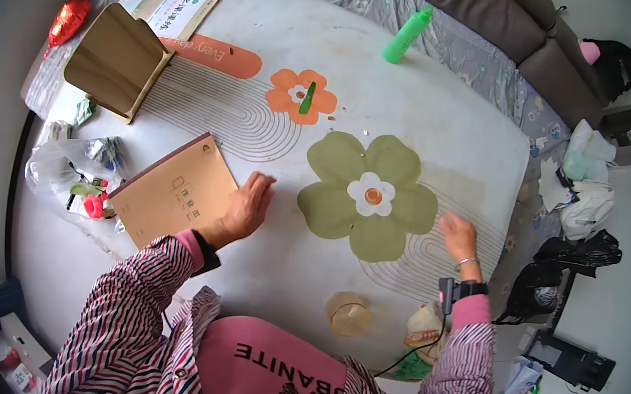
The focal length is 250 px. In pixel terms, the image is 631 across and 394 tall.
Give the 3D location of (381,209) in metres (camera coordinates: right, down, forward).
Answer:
(0.137, 0.027, 0.515)

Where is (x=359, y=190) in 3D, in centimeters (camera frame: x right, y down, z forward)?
(8.9, -1.3, 50.8)

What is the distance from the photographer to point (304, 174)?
495mm

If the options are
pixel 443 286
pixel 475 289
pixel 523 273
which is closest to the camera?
pixel 475 289

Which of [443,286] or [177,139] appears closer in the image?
[443,286]

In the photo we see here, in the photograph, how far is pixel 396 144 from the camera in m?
0.519

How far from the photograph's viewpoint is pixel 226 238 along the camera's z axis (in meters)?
0.405

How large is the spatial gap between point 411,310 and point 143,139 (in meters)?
0.731

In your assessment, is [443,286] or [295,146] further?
[295,146]

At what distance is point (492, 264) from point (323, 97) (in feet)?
2.053

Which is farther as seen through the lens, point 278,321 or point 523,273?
point 523,273

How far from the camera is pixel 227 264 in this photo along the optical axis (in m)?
0.467

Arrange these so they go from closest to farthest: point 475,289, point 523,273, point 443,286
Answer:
point 475,289, point 443,286, point 523,273

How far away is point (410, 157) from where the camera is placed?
0.522 meters

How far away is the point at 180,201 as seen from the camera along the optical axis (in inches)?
17.95

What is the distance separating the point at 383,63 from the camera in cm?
51.5

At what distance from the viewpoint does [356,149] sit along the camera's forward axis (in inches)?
20.03

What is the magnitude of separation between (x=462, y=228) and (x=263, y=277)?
0.397 meters

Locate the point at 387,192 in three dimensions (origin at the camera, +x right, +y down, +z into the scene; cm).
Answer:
(15.2, -1.0, 51.8)

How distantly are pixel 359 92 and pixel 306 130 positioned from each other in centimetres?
14.8

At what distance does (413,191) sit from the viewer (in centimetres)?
52.6

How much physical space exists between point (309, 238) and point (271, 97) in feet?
0.979

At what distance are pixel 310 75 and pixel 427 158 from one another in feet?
1.038
